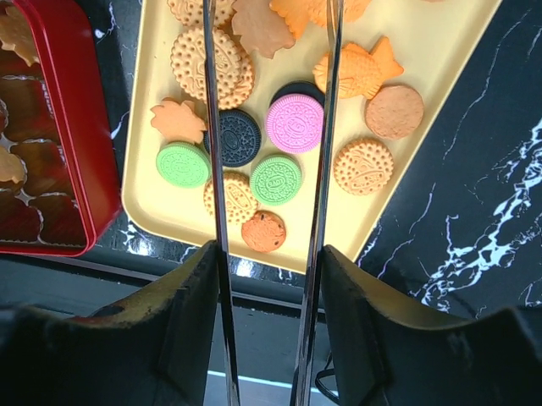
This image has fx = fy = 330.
How distant is point 265,355 from point 30,244? In metres, please. -> 0.278 m
Depth reading at point 265,355? In metres, please. -> 0.404 m
From this vantage point, how far off is point 481,313? In metres, please. -> 0.368 m
Where along the depth axis is point 30,244, counting from the camera? In metres, please. -> 0.267 m
Range to point 349,152? In metres, please. -> 0.263 m
Depth of point 459,89 from the viewer? In metres, please. -> 0.251 m
Along the viewing direction, how far away is point 96,199? In metres, please. -> 0.258 m
